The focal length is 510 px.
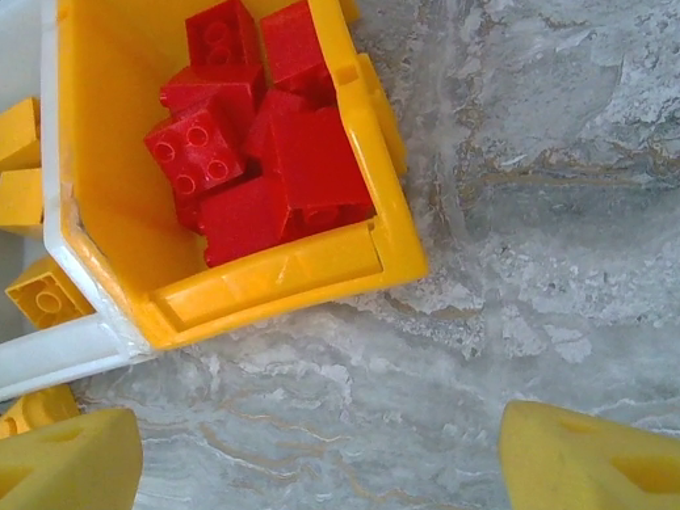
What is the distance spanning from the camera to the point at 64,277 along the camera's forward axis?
25.0 centimetres

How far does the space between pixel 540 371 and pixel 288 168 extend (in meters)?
0.119

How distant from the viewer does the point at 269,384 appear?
22.9cm

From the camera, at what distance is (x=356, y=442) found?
21.1 centimetres

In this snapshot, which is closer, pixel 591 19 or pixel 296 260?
pixel 296 260

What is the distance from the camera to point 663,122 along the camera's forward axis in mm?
199

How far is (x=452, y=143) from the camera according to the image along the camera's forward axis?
226mm

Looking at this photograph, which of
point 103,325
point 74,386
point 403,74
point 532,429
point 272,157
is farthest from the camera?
point 74,386

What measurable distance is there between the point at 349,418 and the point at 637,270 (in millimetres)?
123

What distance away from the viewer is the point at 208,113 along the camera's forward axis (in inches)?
7.96

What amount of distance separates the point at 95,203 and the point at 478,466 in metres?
0.175

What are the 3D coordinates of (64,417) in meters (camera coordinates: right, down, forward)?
(-0.136, 0.081, 0.248)

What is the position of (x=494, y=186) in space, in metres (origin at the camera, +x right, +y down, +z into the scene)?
(0.064, -0.029, 0.216)

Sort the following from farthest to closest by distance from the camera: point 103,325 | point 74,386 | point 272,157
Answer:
point 74,386 > point 103,325 > point 272,157

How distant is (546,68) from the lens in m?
0.220

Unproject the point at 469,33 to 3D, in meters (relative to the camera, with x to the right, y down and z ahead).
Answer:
(0.060, -0.103, 0.236)

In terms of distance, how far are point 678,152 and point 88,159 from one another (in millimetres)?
226

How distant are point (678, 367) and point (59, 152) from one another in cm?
23.9

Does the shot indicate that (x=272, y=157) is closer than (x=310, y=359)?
Yes

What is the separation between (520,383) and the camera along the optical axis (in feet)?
0.642

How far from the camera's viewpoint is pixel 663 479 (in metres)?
0.074

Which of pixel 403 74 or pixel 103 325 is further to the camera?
pixel 403 74

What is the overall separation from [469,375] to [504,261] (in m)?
0.047
